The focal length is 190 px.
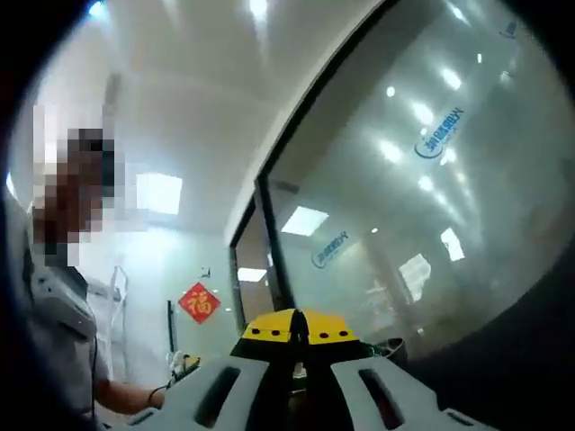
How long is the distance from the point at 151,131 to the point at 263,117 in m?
0.917

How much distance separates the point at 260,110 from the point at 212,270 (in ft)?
5.365

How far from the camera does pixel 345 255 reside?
2.365 ft

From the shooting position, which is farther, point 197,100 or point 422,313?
point 197,100

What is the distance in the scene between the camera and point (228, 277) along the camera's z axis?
1927mm

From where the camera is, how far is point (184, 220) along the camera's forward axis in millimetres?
1894

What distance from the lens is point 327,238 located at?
831 millimetres

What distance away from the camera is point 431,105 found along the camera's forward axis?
43.5 cm

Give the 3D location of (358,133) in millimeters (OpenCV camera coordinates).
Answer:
(308, -363, 742)

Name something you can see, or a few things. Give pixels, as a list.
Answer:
- frosted glass wall [449, 197]

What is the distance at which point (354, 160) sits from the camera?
29.65 inches

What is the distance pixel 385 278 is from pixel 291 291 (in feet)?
1.943

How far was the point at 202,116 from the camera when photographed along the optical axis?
116.1 cm

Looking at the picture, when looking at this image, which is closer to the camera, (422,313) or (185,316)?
(422,313)

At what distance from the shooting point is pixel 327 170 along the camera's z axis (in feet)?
2.964

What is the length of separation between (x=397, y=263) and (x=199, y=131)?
148.1cm

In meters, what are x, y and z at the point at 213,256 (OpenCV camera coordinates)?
(-0.839, 0.464, 2.013)
